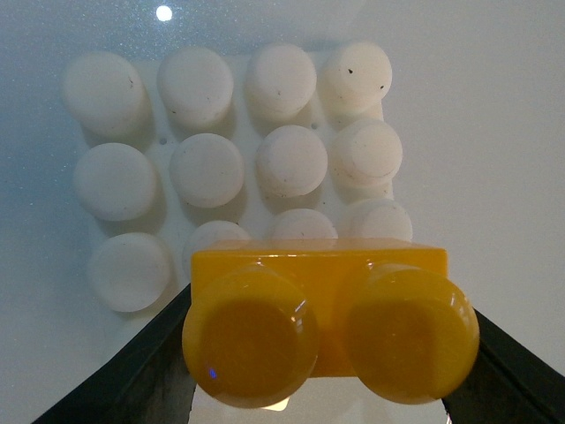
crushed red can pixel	Not in this picture.
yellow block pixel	x=328, y=326
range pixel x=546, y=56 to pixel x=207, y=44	6.5 inches.
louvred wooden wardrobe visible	No.
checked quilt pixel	Not in the image.
